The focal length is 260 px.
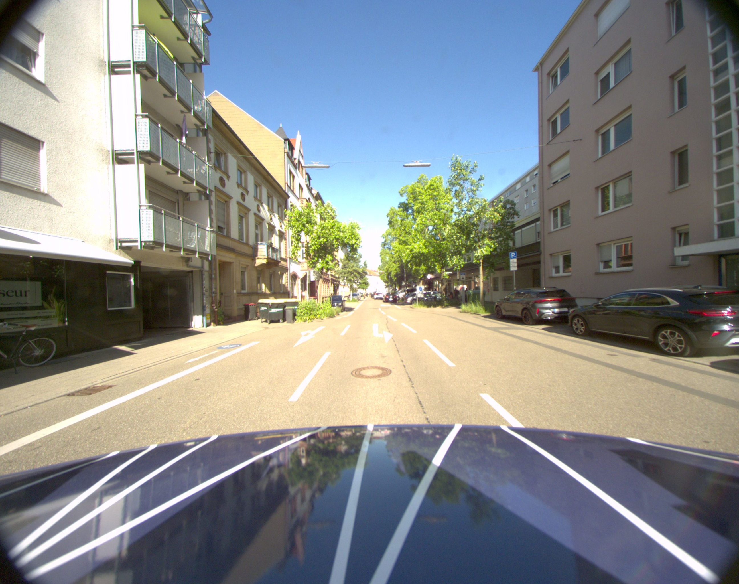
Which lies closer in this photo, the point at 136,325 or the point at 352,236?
the point at 136,325

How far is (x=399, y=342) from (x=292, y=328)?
7.16 metres

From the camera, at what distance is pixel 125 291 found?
8.72 m

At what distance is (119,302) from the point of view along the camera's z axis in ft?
27.9

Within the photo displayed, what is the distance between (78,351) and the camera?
7137mm

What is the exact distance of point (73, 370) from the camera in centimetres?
632

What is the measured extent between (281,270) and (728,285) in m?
24.6

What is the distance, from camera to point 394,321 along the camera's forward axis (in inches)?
572

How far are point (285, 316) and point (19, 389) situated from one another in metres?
10.4

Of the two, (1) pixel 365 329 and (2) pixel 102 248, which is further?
(1) pixel 365 329

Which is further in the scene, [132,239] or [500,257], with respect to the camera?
[500,257]

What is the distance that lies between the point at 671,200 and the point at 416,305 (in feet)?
58.6

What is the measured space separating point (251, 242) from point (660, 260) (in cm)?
2078

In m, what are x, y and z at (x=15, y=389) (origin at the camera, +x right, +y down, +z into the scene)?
(-7.01, 1.85, 5.12)

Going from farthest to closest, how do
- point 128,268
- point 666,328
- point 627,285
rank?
point 627,285 > point 128,268 > point 666,328

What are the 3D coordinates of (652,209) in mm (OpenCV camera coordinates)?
(10941, -3322, 10086)

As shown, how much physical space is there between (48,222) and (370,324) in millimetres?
11229

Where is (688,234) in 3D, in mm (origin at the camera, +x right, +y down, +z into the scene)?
(11082, -2112, 9048)

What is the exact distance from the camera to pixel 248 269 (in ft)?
56.3

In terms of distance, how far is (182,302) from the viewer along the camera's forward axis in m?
12.3

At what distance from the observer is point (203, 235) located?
10.6m

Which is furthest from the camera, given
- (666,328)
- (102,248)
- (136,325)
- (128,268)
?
(136,325)

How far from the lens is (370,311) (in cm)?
2271
